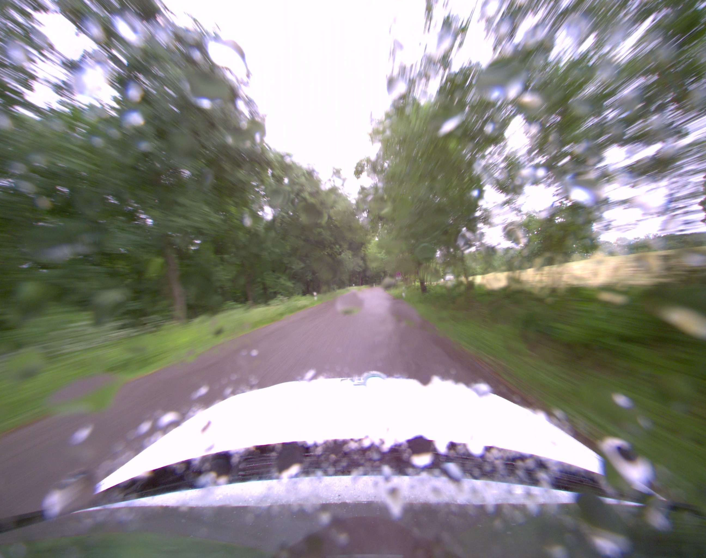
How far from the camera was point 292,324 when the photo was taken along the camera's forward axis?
10060 millimetres

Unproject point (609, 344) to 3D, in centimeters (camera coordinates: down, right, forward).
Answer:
(107, 408, 429)

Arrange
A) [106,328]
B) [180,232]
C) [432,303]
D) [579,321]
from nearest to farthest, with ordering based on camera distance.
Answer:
[579,321]
[106,328]
[180,232]
[432,303]

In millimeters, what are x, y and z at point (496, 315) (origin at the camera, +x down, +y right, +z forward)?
(1237, 4610, 8813)

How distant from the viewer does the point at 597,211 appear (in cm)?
1049

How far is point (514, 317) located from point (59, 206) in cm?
3133

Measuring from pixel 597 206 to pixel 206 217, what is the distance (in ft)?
52.7

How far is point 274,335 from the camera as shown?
7.87 meters

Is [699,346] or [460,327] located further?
[460,327]

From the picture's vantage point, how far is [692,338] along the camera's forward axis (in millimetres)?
4016

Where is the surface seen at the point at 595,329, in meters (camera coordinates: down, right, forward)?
(0.92, 4.26, 4.75)

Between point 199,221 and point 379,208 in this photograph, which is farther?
point 199,221

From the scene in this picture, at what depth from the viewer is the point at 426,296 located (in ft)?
61.6

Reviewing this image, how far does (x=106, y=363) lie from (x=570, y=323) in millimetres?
9017

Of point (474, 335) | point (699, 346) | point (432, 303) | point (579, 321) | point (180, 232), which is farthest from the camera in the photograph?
point (432, 303)

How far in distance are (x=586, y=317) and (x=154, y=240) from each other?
1622 cm

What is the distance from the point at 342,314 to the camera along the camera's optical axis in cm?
1201

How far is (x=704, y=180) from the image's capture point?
7.40m

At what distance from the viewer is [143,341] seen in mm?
6824

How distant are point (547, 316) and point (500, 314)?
2.58m

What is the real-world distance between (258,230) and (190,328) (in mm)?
12842

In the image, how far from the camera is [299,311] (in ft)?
51.0

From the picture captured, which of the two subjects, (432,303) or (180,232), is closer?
(180,232)
